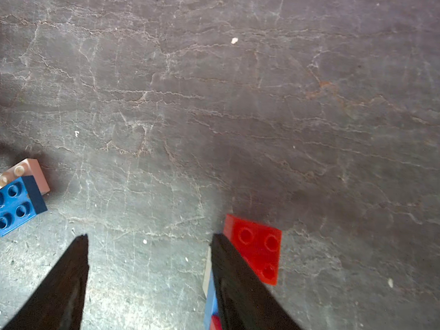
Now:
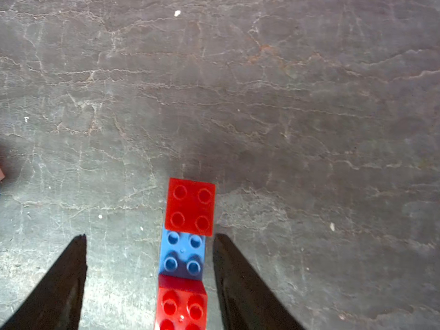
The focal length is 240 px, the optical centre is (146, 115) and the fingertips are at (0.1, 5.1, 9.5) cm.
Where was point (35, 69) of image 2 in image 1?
[88, 84]
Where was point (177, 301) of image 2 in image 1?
out of view
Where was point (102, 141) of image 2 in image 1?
[151, 163]
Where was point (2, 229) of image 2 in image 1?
[46, 242]
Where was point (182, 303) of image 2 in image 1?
out of view
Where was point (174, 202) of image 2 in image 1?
[239, 245]
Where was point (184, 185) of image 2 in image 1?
[249, 228]
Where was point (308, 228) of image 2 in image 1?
[364, 281]
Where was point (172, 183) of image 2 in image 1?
[233, 222]
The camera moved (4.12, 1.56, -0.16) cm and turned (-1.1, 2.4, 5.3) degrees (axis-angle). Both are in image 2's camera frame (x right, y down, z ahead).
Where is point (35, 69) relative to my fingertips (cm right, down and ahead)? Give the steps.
In image 1: (88, 84)
Lens distortion: small
With the camera's turn undone = (88, 84) rotated by (1.1, -2.4, -5.3) degrees = (74, 85)
Shift in x = 74 - 35 = 39 px
Pixels from centre = 74 - 146 = -72 px
Depth = (focal length × move right - pixels from centre × move ahead) / shift = (240 × 4.12 - (-72) × (-0.16)) / 39 = (988.8 - 11.52) / 39 = 977.28 / 39 = 25.1 cm
Right of the camera ≈ -11.6 cm
Down from the camera ≈ -4.5 cm
From the fingertips = (right, down, depth) - fingertips = (-11.6, -4.5, 25.1) - (0.1, 5.1, 9.5) = (-11.7, -9.6, 15.6) cm
Would the fingertips close on that exact spot? no
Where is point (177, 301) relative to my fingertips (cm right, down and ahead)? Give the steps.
In image 1: out of view, so can't triangulate
Depth ≈ 15.0 cm
Right of the camera ≈ 1.9 cm
Down from the camera ≈ 10.9 cm
From the fingertips = (right, down, depth) - fingertips = (1.9, 10.9, 15.0) - (0.1, 5.1, 9.5) = (1.8, 5.8, 5.5) cm
Would the fingertips close on that exact spot? no
